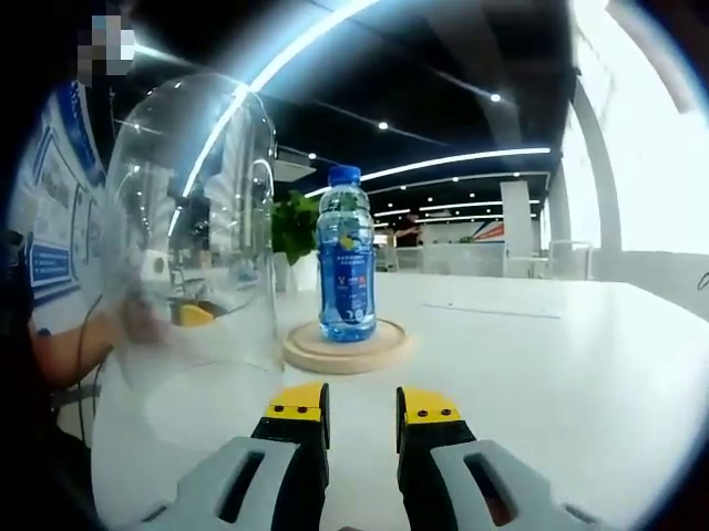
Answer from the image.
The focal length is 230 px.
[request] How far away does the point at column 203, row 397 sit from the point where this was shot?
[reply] Around 15.0 cm.
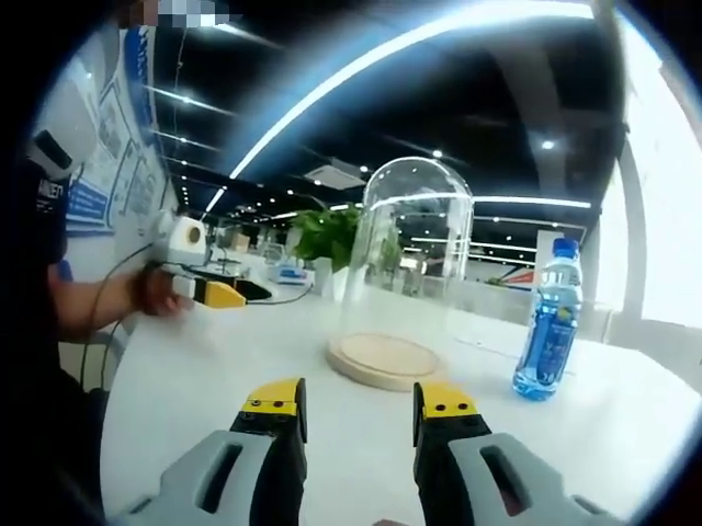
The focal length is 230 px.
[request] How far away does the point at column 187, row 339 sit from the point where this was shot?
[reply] Around 21.4 cm.
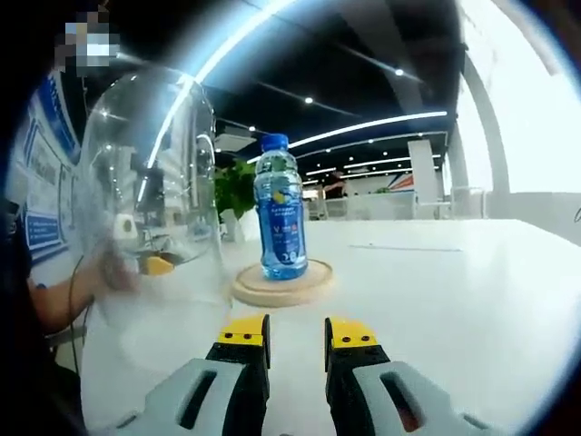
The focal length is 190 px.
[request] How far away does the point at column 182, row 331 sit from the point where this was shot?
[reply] Around 15.5 cm.
